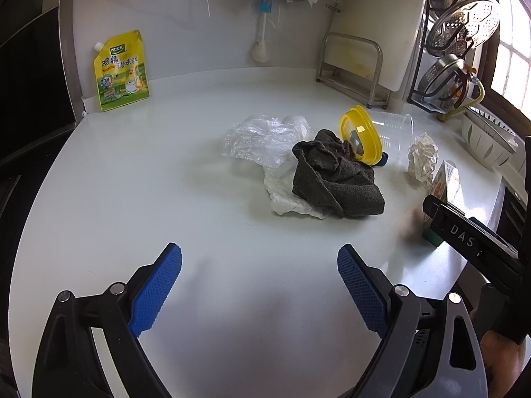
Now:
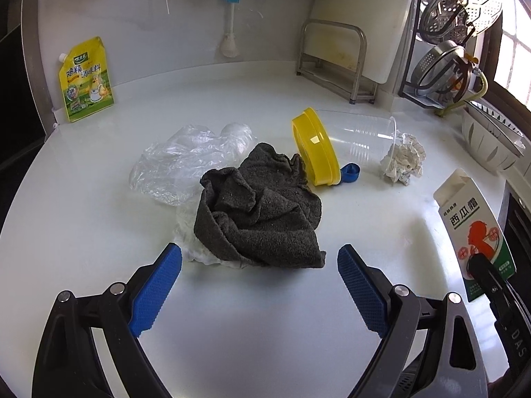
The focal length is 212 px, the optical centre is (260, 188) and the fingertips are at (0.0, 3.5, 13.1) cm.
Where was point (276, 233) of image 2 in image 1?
[355, 185]
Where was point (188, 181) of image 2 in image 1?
[279, 150]
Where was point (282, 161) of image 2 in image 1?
[340, 143]
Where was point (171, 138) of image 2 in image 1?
[246, 121]
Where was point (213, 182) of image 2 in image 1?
[303, 151]
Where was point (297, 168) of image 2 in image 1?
[348, 150]
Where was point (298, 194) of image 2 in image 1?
[357, 165]
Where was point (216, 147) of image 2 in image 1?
[290, 130]
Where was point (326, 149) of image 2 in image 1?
[373, 134]
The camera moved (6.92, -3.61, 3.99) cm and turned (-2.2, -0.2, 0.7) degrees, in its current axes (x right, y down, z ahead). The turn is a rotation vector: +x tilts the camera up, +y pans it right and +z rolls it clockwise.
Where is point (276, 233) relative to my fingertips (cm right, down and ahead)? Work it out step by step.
Match in image 1: (355, 185)
Lens distortion: too large to triangulate
Estimated depth ≈ 12.3 cm
Right of the camera = (x − centre x) × depth / focal length = (276 − 260) × 12.3 / 212 = 0.9 cm
Down from the camera = (y − centre y) × depth / focal length = (233 − 188) × 12.3 / 212 = 2.6 cm
Offset = (right, down, depth) − fingertips = (0.9, 2.6, 12.3) − (0.0, 3.5, 13.1) = (0.9, -0.9, -0.8) cm
Between the fingers? yes
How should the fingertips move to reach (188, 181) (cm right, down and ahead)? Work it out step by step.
Match in image 1: (279, 150)
Lens distortion: small
With the camera's turn undone = (279, 150) rotated by (2.2, 0.2, -0.7) degrees = (279, 141)
Disparity in x = 279 − 188 = 91 px
Pixels from centre = 279 − 260 = 19 px
Depth = (focal length × move right − pixels from centre × move ahead) / disparity = (212 × 6.92 − 19 × 3.99) / 91 = (1467.04 − 75.81) / 91 = 1391.23 / 91 = 15.3 cm
Right of the camera ≈ -5.4 cm
Down from the camera ≈ -0.5 cm
Offset = (right, down, depth) − fingertips = (-5.4, -0.5, 15.3) − (0.0, 3.5, 13.1) = (-5.4, -4.0, 2.2) cm
Between the fingers? no
